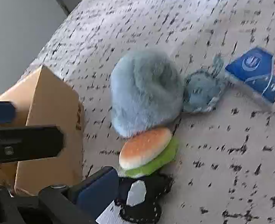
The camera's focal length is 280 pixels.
### depth of the blue tissue pack at (265, 78)
Somewhere near 258 mm.

### depth of the soft burger toy at (148, 151)
Somewhere near 266 mm.

### depth of the open cardboard box at (55, 106)
Somewhere near 369 mm.

### depth of the surface at (262, 155)
Somewhere near 238 mm.

### depth of the small blue knitted toy at (203, 88)
Somewhere near 300 mm.

### depth of the fluffy blue plush at (147, 92)
Somewhere near 276 mm.

